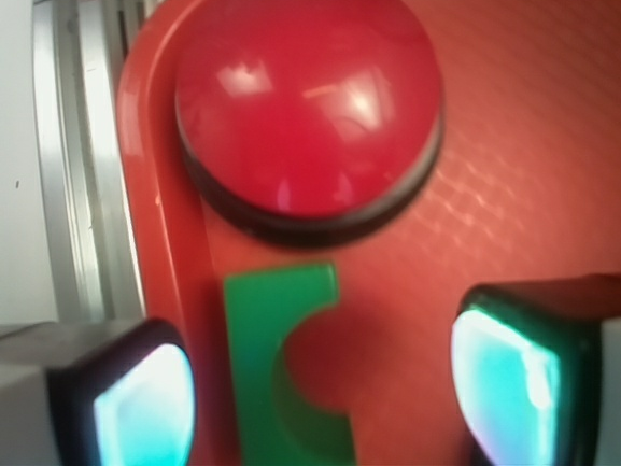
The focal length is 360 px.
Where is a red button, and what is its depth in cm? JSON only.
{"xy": [309, 73], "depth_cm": 8.8}
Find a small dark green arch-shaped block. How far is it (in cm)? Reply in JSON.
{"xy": [283, 431], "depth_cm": 8.6}
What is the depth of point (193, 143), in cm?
9.0
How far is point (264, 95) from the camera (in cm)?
8.8
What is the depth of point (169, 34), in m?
0.106
